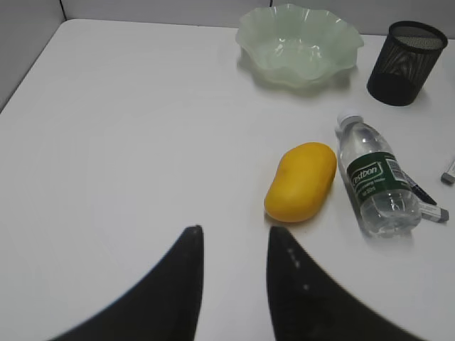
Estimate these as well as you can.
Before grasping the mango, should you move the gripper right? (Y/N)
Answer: Y
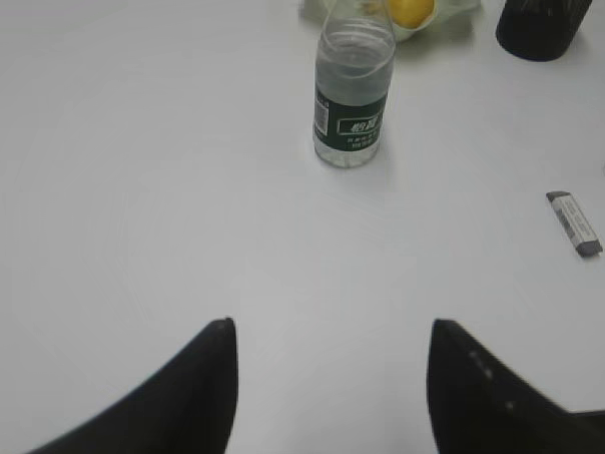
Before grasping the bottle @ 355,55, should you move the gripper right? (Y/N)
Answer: Y
